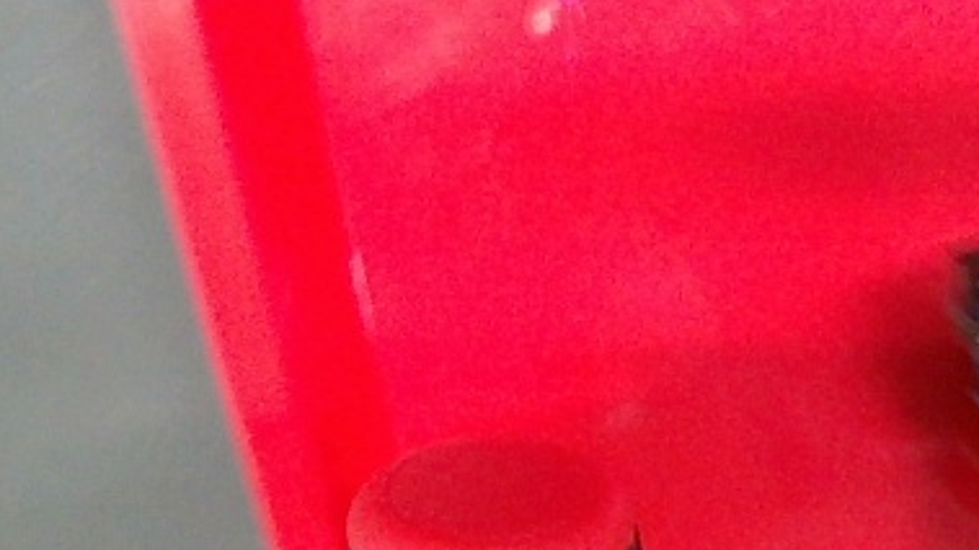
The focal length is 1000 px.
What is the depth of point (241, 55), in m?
0.195
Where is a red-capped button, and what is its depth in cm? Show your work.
Pixel: (484, 528)
Edges: (350, 531), (631, 531)
Size in the image = 631 - 350 = 281 px
Actual size ~ 3.7 cm
Depth = focal length * actual size / size in the image = 1000 * 3.7 / 281 = 13.2 cm
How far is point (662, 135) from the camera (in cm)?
21.3
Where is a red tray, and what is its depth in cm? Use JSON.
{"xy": [603, 19], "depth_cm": 20.7}
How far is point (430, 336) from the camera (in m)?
0.227
